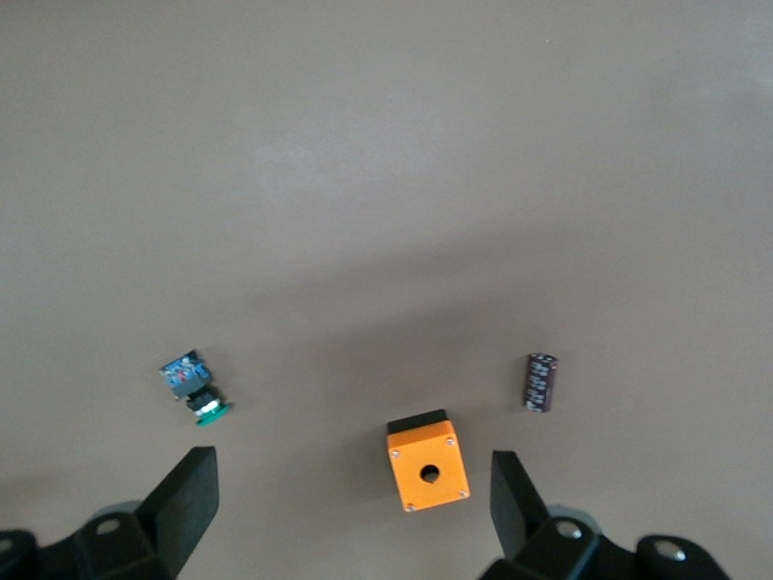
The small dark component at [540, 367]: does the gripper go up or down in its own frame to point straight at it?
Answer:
Down
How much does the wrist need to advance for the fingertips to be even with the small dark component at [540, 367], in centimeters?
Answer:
35.2 cm
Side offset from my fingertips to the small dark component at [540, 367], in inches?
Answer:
Right by 7.2 in
